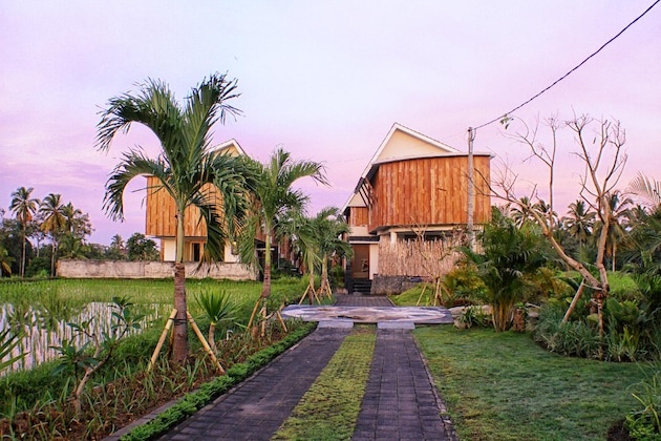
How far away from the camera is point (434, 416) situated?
4.94m

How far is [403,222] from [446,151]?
414 cm

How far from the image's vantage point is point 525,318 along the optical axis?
1088cm

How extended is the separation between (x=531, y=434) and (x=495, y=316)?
6.88 meters

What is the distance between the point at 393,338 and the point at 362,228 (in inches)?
980

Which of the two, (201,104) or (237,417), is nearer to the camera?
(237,417)

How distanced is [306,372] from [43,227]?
45912 millimetres

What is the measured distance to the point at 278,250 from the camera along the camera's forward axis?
3092 centimetres

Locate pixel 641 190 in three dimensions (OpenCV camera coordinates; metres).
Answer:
(4.11, -0.40, 7.16)

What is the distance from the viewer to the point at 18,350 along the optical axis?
660cm

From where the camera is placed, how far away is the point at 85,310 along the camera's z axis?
9.34 meters

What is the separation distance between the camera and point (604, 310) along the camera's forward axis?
8039mm

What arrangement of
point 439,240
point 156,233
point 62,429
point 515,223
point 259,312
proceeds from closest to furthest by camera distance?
point 62,429, point 259,312, point 515,223, point 439,240, point 156,233

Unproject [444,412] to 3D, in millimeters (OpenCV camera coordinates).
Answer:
(1061, 1785, 5051)

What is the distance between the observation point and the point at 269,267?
10.5 m

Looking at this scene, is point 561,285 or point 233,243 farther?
point 561,285

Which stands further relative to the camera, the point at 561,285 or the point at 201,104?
the point at 561,285

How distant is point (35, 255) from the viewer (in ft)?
159

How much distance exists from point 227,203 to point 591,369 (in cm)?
491

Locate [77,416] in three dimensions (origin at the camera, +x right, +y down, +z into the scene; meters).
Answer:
(-2.05, 1.58, 4.38)

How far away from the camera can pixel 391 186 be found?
26.5 metres

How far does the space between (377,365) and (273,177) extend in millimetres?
4237

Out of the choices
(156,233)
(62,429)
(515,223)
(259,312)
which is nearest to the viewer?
(62,429)
